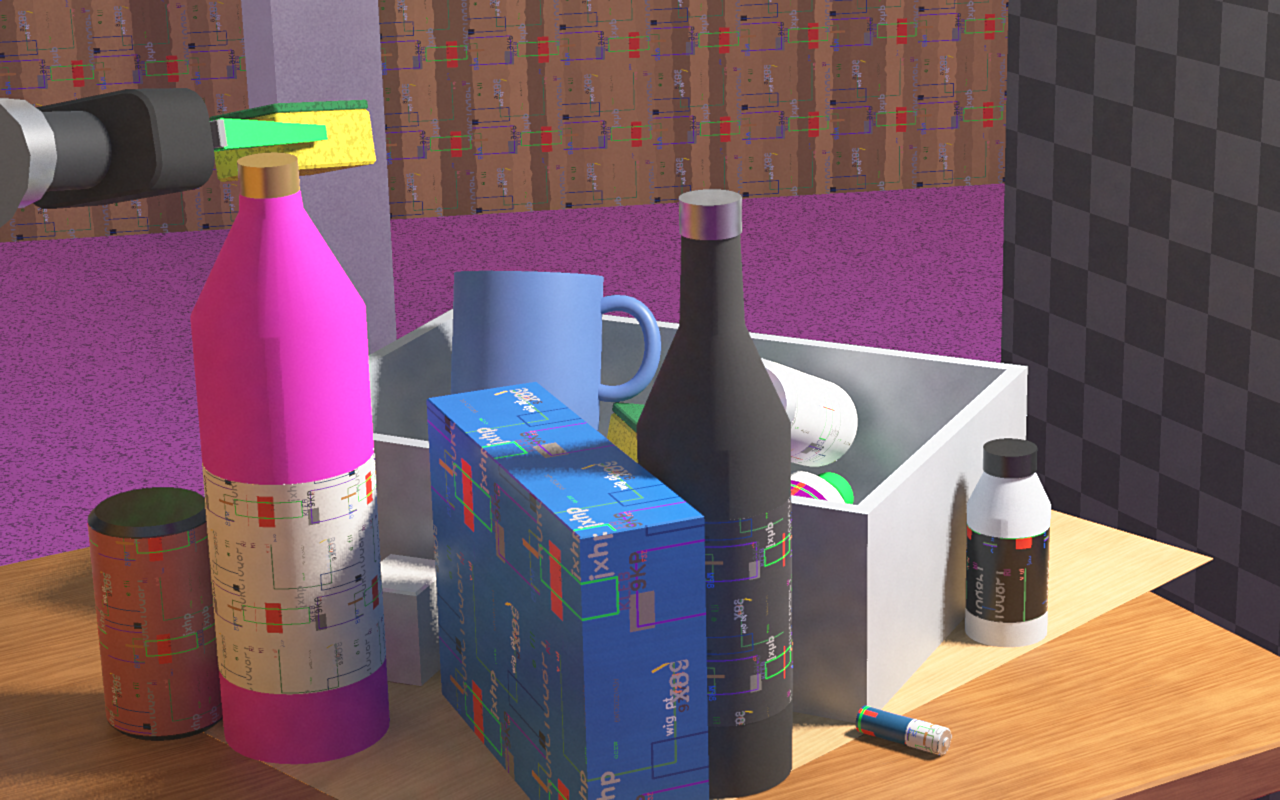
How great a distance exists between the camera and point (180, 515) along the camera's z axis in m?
1.40

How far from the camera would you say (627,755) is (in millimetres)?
1269

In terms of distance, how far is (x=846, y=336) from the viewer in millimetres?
4138

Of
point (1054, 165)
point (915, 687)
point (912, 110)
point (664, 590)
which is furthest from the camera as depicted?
point (912, 110)

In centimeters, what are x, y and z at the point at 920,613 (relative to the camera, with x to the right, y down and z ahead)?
(15.4, 11.8, 148.1)

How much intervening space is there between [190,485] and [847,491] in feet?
6.84

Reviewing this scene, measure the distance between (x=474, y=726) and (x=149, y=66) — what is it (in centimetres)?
345.6

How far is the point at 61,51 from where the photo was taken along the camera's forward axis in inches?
184.11

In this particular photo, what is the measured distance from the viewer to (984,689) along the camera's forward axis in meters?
1.46

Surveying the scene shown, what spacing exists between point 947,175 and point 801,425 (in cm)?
349.8

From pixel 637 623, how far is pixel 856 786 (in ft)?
0.59

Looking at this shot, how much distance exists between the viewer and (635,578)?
1.24 metres

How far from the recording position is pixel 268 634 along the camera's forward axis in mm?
1374

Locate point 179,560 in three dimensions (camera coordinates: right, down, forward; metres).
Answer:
(-0.239, 0.083, 1.394)

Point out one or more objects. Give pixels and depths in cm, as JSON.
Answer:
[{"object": "can", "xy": [155, 613], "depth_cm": 139.8}, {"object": "bottle", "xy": [739, 492], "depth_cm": 129.7}]

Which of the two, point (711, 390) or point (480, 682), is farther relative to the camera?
point (480, 682)

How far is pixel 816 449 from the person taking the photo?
1.59 m

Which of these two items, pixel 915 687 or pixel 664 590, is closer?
pixel 664 590
